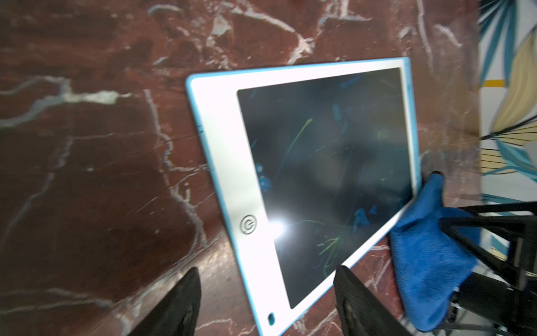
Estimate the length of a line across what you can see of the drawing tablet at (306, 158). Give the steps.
Physical span ≈ 19.7 cm
Edge pixels: (297, 66), (320, 296)
Apparent span = √((320 − 297)² + (296 − 66)²) = 231 px
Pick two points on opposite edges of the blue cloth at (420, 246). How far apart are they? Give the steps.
Physical span ≈ 10.4 cm
Edge pixels: (392, 230), (468, 275)
Apparent span = √((468 − 392)² + (275 − 230)²) = 88 px
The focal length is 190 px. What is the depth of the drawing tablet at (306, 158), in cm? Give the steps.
Depth = focal length × physical span / apparent span = 190 × 19.7 / 231 = 16.2 cm
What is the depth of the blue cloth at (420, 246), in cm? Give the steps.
Depth = focal length × physical span / apparent span = 190 × 10.4 / 88 = 22.5 cm
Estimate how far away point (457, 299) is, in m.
0.328
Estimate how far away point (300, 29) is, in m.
0.159
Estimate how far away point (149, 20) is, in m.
0.104
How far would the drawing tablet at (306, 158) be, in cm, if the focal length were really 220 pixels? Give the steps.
Depth = focal length × physical span / apparent span = 220 × 19.7 / 231 = 18.8 cm
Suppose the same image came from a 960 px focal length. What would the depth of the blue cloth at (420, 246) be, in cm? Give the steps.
Depth = focal length × physical span / apparent span = 960 × 10.4 / 88 = 113.5 cm
